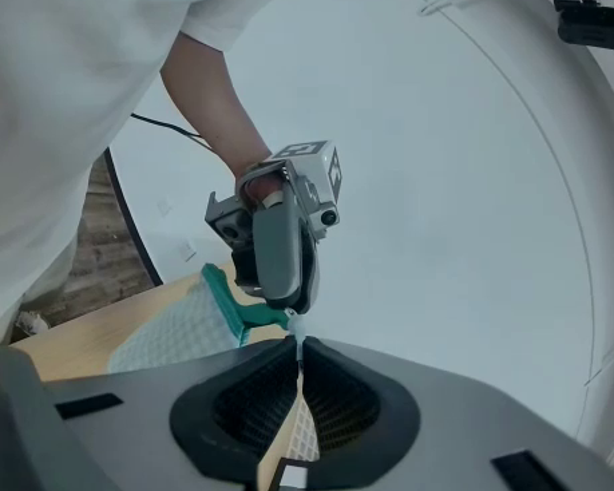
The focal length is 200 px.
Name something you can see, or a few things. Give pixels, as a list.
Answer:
- pouch [183,333]

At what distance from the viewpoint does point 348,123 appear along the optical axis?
0.709 metres

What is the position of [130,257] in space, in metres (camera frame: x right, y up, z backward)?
(-1.026, -0.080, -0.949)

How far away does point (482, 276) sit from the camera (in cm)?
68.1

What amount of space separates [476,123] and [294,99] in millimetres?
762

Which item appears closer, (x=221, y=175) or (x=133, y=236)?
(x=221, y=175)

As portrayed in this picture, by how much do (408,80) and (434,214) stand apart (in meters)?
0.557

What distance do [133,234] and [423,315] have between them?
1.597 metres

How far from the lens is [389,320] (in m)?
0.782

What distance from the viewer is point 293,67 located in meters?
0.704

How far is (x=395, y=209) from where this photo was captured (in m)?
0.722

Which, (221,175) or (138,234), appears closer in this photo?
(221,175)

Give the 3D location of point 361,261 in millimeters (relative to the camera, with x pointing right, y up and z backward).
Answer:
(214, -63, -775)

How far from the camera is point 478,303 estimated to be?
0.696 metres

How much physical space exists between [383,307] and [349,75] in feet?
3.161

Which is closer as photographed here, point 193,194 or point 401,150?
point 401,150

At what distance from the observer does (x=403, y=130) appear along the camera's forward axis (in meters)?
0.671

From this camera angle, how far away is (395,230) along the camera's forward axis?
2.406 ft
